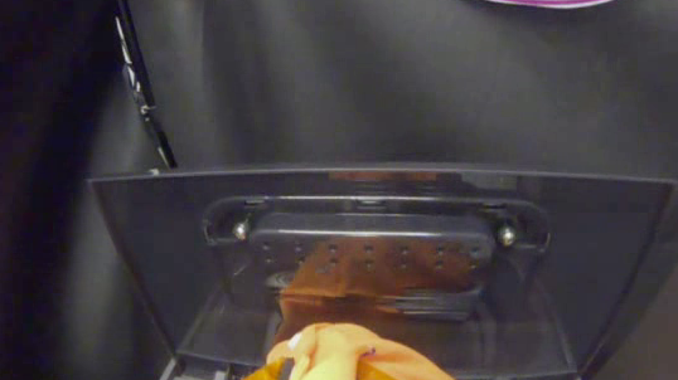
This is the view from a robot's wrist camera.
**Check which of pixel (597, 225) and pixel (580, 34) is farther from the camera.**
pixel (580, 34)

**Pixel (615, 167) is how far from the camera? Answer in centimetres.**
39.7

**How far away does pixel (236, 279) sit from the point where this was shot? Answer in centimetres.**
23.7

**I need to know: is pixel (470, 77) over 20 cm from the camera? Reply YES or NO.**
YES

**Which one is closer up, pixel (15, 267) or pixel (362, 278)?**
pixel (362, 278)

